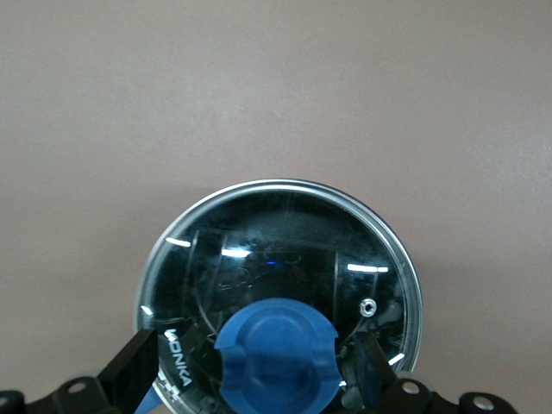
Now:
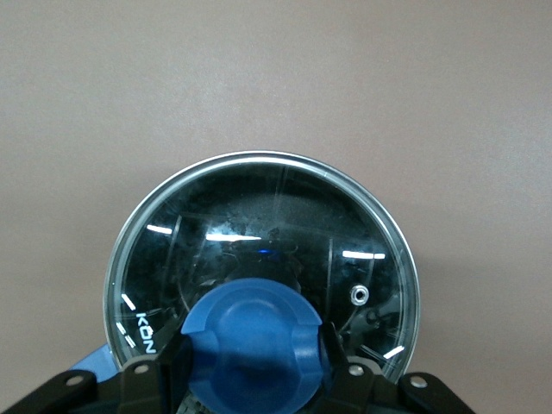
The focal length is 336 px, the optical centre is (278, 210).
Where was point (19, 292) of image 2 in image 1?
[45, 301]
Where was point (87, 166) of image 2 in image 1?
[110, 182]
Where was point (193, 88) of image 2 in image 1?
[211, 111]
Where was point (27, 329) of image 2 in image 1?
[52, 335]
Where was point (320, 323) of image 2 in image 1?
[336, 336]
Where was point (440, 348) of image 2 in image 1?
[440, 353]
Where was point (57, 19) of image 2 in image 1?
[84, 46]
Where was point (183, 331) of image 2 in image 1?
[216, 346]
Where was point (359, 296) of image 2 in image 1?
[367, 308]
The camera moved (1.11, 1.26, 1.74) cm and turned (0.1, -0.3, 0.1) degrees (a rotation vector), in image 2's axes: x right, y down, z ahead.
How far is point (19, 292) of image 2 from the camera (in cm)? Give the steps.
Match in image 1: (45, 301)
Lens distortion: small
With the camera's turn undone = (45, 301) rotated by (-0.1, 0.3, -0.1) degrees = (48, 302)
Disparity in x = 48 - 19 = 29 px
Pixels from centre = 48 - 278 = -230 px
Depth = (focal length × move right - pixels from centre × move ahead) / disparity = (336 × 1.11 - (-230) × 1.74) / 29 = (372.96 - (-400.2)) / 29 = 773.16 / 29 = 26.7 cm
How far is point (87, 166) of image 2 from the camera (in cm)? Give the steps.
Match in image 1: (110, 182)
Lens distortion: small
With the camera's turn undone = (110, 182) rotated by (-0.1, 0.3, -0.1) degrees = (112, 183)
Disparity in x = 112 - 87 = 25 px
Pixels from centre = 112 - 278 = -166 px
Depth = (focal length × move right - pixels from centre × move ahead) / disparity = (336 × 1.11 - (-166) × 1.74) / 25 = (372.96 - (-288.84)) / 25 = 661.8 / 25 = 26.5 cm
